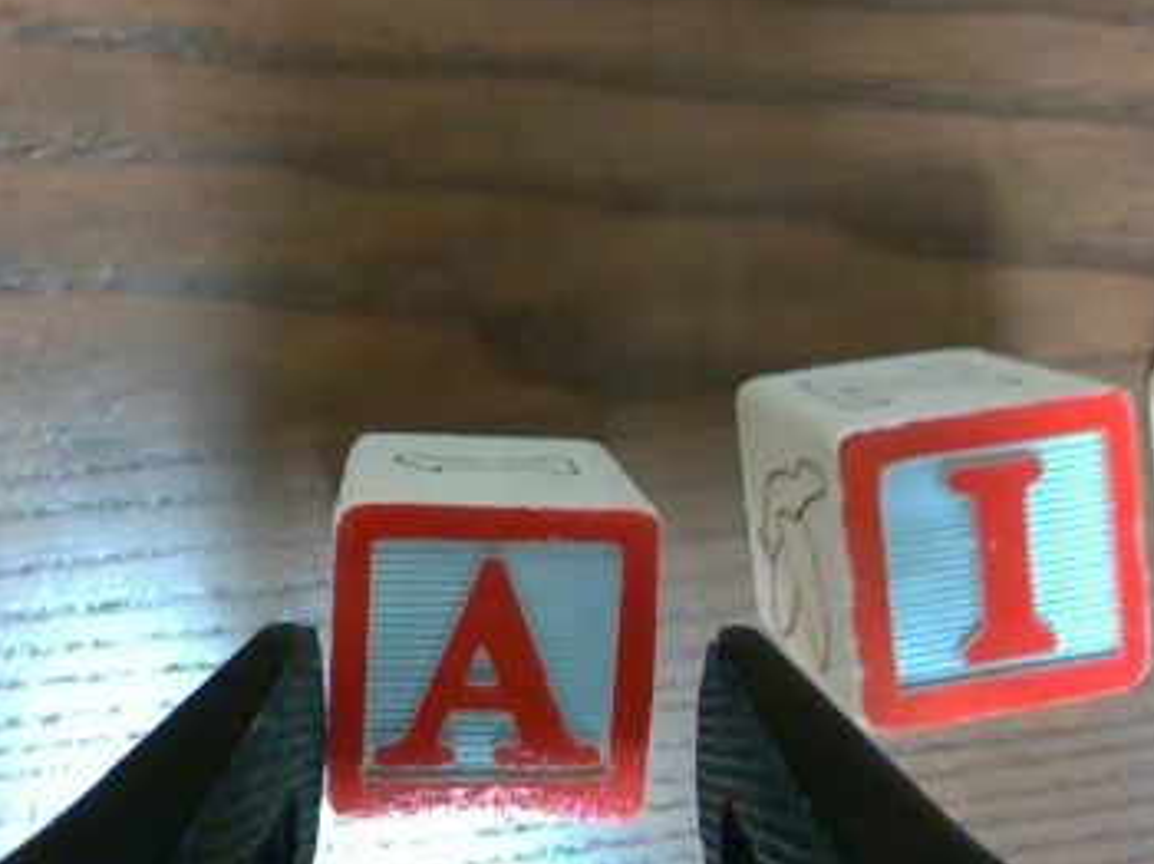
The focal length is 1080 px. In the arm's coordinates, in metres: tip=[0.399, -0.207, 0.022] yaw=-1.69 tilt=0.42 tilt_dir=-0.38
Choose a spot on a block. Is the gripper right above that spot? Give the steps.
Block: pixel (499, 532)
Spot straight below the gripper: (491, 684)
Offset right in the image ≈ -0.001 m
Offset up in the image ≈ 0.015 m
Image right, in the arm's axes = (cos(yaw), sin(yaw)) = (cos(-1.69), sin(-1.69)) = (-0.119, -0.993)
Image up, in the arm's axes = (-sin(yaw), cos(yaw)) = (0.993, -0.119)
Move = offset right × image right + offset up × image up = -0.001 × (-0.119, -0.993) + 0.015 × (0.993, -0.119) = (0.015, -0.001) m
Goal = tip + move = (0.399, -0.207) + (0.015, -0.001) = (0.414, -0.208) m
Distance to move = √(0.015² + (-0.001)²) = 0.015 m
Lined up (within 0.02 m)? 0.015 < 0.02, so yes
